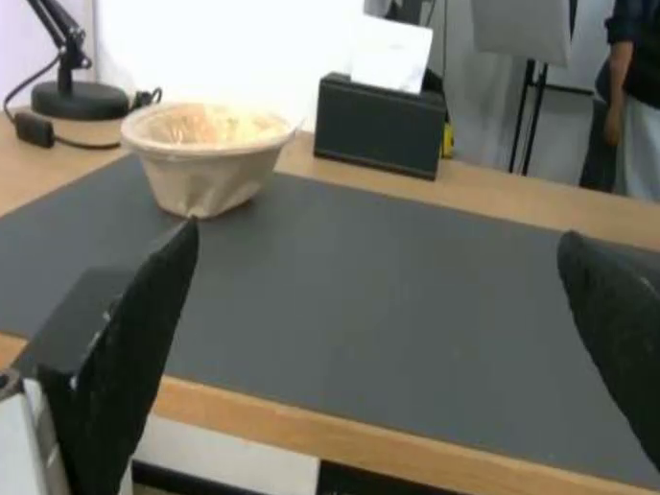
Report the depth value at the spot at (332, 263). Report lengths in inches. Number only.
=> 17.9
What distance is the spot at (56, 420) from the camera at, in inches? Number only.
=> 3.1
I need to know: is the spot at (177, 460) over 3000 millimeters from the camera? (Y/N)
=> N
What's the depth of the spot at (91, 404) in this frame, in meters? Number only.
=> 0.082
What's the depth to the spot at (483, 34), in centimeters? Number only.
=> 202.6
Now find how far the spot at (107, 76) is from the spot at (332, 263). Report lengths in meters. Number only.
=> 0.718
